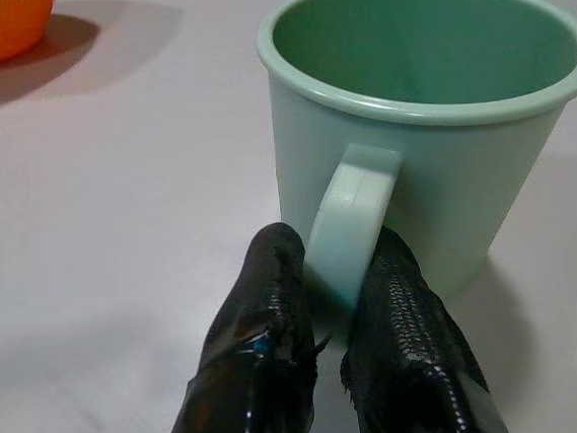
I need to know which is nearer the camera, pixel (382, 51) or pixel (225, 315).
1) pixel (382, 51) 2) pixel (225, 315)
2) pixel (225, 315)

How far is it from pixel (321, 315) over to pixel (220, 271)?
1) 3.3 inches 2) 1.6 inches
1) 3.3 inches

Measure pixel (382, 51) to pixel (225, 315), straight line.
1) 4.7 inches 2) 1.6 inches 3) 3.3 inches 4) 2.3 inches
1) 4.7 inches

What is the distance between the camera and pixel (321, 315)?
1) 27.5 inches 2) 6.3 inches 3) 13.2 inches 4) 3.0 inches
4) 3.0 inches

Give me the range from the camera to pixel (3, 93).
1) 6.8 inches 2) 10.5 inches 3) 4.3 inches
2) 10.5 inches

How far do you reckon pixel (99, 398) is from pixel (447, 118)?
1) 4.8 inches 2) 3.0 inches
1) 4.8 inches

